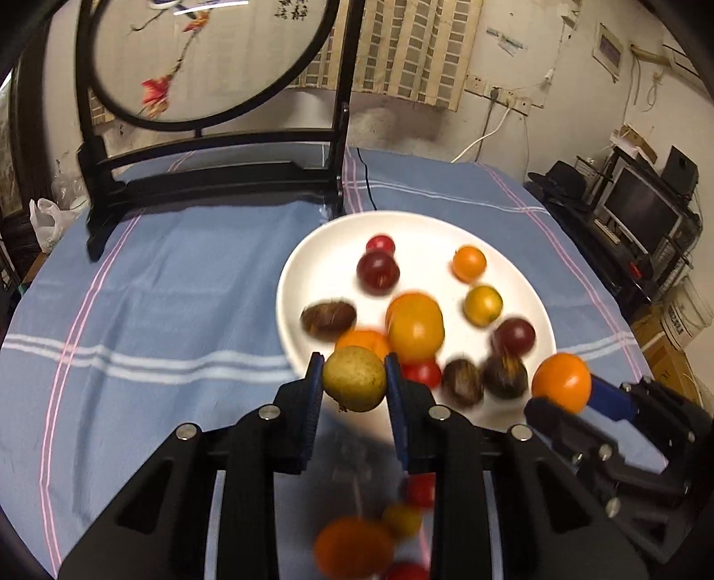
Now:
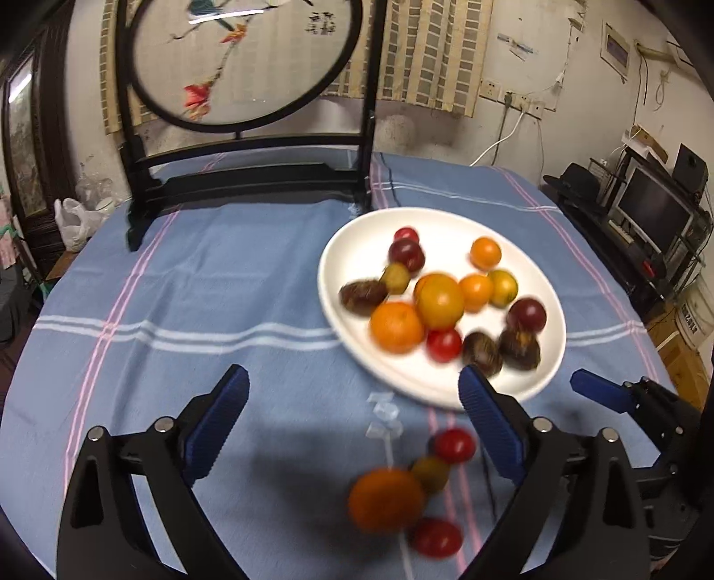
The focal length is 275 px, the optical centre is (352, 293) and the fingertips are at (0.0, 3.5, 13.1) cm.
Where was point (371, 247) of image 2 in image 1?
[340, 257]
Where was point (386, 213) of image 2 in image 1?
[358, 219]
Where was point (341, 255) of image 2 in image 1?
[305, 269]
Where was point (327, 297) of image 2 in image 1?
[287, 320]
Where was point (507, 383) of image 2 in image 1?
[489, 413]
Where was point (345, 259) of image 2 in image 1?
[309, 274]
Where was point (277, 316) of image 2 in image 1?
[234, 342]
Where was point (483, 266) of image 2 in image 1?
[466, 278]
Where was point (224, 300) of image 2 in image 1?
[180, 321]
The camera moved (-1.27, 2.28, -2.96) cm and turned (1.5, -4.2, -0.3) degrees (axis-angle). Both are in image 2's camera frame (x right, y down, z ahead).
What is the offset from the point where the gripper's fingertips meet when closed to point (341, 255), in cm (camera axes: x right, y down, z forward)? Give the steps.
Same point in image 1: (305, 269)
Lens distortion: small
With the camera's turn undone = (305, 269) rotated by (-1.5, 4.2, 0.3) degrees = (326, 276)
Parallax in y = 276 - 255 = 21 px
Pixels from centre = 276 - 293 = -17 px
Depth = (focal length * move down - pixels from centre * move ahead) / parallax = (275 * 2.28 - (-17) * (-2.96)) / 21 = (627 - 50.32) / 21 = 576.68 / 21 = 27.5 cm
Right of the camera = (x - centre x) * depth / focal length = (341 - 352) * 27.5 / 275 = -1.1 cm
Down from the camera = (y - centre y) * depth / focal length = (255 - 293) * 27.5 / 275 = -3.8 cm
From the fingertips = (right, down, depth) - fingertips = (-1.1, -3.8, 27.5) - (0.0, 3.5, 13.1) = (-1.1, -7.3, 14.4) cm
Would closing now pinch that exact spot? no
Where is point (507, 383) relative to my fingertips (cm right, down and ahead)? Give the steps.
Same point in image 1: (489, 413)
Lens distortion: too large to triangulate
Estimated depth ≈ 19.8 cm
Right of the camera ≈ 13.1 cm
Down from the camera ≈ 7.6 cm
From the fingertips = (right, down, depth) - fingertips = (13.1, 7.6, 19.8) - (0.0, 3.5, 13.1) = (13.1, 4.1, 6.7) cm
Would closing now pinch that exact spot? no
